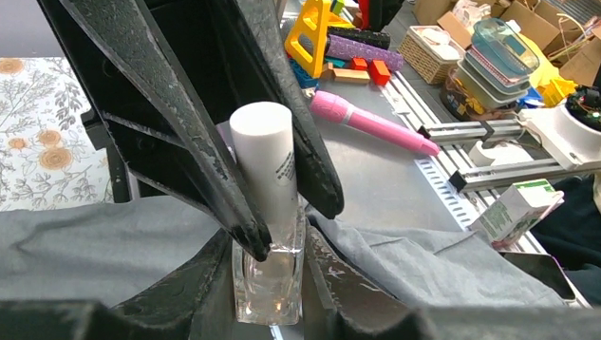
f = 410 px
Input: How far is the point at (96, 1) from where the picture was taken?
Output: Somewhere near 101 mm.
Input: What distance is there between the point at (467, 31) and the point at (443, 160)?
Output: Somewhere around 2268 mm.
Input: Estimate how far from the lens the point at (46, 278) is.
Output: Maybe 394 mm.
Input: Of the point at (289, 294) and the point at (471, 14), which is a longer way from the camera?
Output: The farther one is the point at (471, 14).
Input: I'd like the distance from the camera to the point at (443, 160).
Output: I'd say 738 mm.
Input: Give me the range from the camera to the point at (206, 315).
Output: Looks like 72 mm.
